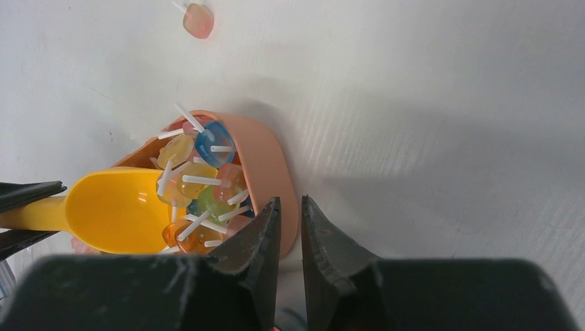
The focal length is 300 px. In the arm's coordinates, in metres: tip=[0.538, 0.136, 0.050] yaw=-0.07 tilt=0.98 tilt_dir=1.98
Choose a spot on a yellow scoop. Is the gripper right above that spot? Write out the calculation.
Yellow scoop: pixel (112, 213)
Where the gripper would land: (320, 196)
Error right in the picture ~ -0.129 m
Error up in the picture ~ -0.015 m
Picture right, in the arm's axes = (cos(yaw), sin(yaw)) = (cos(-0.07), sin(-0.07)) = (0.998, -0.070)
Picture up, in the arm's axes = (-sin(yaw), cos(yaw)) = (0.070, 0.998)
Move = error right * picture right + error up * picture up = -0.129 * (0.998, -0.070) + (-0.015) * (0.070, 0.998) = (-0.130, -0.006) m
Goal = tip + move = (0.538, 0.136) + (-0.130, -0.006) = (0.408, 0.130) m
Distance to move = sqrt((-0.130)**2 + (-0.006)**2) = 0.130 m
Lined up (within 0.02 m)? 0.130 >= 0.02, so no
